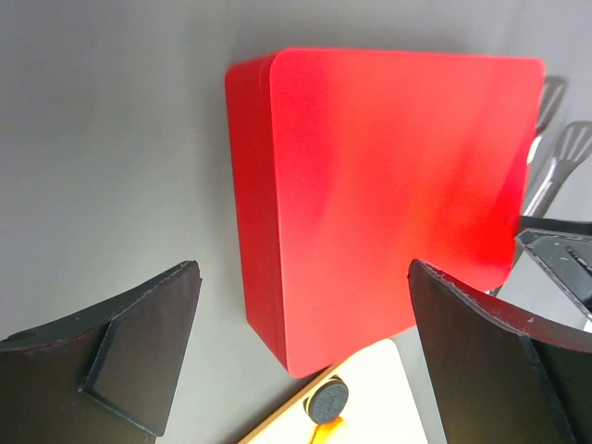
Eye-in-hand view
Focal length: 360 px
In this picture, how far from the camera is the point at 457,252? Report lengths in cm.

Estimated at 29.4 cm.

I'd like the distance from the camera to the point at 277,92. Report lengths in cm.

That's 18.3 cm.

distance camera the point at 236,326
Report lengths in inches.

The depth is 11.1 in.

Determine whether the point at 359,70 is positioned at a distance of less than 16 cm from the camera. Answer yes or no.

no

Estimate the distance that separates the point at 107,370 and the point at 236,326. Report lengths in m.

About 0.204 m.

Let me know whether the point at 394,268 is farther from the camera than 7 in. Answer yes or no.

yes

